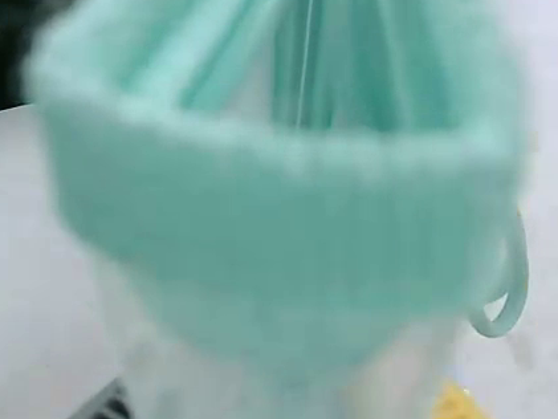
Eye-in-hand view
**Question:** distance from camera to the spot at (39, 243)?
[A] 219 mm
[B] 333 mm
**Answer:** [B] 333 mm

**Question:** Looking at this photo, what's the depth of the spot at (538, 370)?
[A] 462 mm
[B] 257 mm
**Answer:** [B] 257 mm

**Question:** Depth comparison between the spot at (9, 199) and the spot at (514, 251): which is farther?
[A] the spot at (514, 251)
[B] the spot at (9, 199)
**Answer:** [B] the spot at (9, 199)

**Question:** what depth is the spot at (19, 297) at
[A] 304 mm
[B] 528 mm
**Answer:** [A] 304 mm

**Question:** Please report the distance between the lens and the spot at (469, 336).
[A] 273 mm
[B] 130 mm
**Answer:** [A] 273 mm

**Question:** How much distance separates the camera from the spot at (526, 398)?
[A] 248 mm
[B] 106 mm
[C] 162 mm
[D] 69 mm
**Answer:** [A] 248 mm

**Question:** Based on this photo, what's the distance between the spot at (469, 336) and the spot at (9, 199)?
[A] 490 mm
[B] 274 mm
**Answer:** [B] 274 mm

